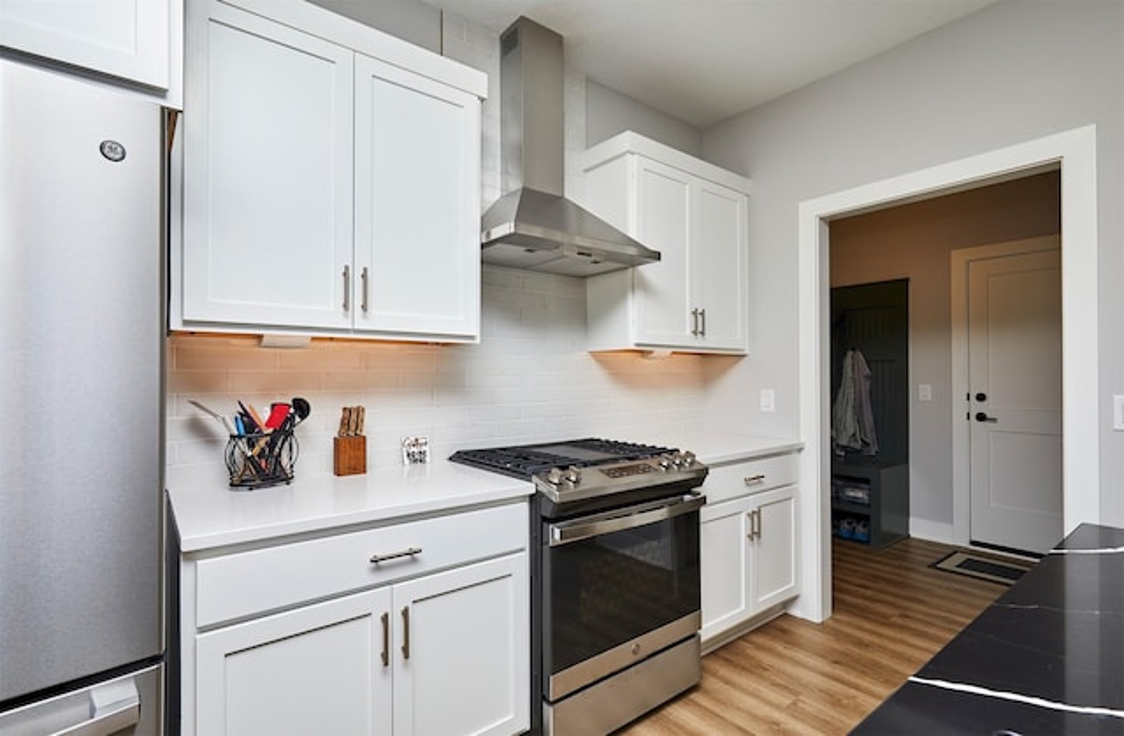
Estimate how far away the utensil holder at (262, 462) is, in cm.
174.2
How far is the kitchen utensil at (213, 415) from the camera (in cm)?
176.0
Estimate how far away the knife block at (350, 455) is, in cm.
195.8
